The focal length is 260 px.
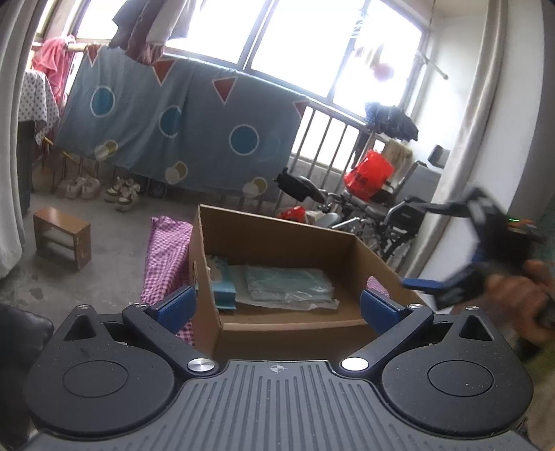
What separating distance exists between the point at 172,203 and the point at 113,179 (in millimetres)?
484

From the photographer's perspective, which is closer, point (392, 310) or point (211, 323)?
point (392, 310)

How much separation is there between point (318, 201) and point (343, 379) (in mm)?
1502

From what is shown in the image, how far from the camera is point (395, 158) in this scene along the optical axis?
204.7cm

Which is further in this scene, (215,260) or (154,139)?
(154,139)

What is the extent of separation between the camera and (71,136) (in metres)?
1.305

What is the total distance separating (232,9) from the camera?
1435 millimetres

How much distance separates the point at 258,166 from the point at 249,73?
0.740 m

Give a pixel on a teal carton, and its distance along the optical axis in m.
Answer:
[222, 288], 0.403 m

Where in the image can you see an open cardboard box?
[278, 239]

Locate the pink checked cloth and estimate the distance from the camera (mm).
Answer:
[163, 264], 413 mm

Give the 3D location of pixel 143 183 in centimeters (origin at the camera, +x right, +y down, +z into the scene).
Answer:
(-96.6, -33.2, 167.1)

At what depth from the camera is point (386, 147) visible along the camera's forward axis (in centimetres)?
200.5

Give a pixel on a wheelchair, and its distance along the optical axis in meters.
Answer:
(364,215), 1.450 meters

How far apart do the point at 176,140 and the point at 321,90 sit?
1.226 m

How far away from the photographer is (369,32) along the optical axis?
68.40 inches

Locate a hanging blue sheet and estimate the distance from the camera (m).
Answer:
(173,128), 1.533 m

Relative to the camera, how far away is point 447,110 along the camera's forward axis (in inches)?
62.96

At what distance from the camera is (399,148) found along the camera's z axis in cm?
201.5

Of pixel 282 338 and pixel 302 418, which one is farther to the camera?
pixel 282 338

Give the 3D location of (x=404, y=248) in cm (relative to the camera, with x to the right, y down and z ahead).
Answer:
(75.8, 11.2, 144.1)

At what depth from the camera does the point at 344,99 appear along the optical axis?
197.4 centimetres

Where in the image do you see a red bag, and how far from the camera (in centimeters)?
[371,173], 151.6 centimeters
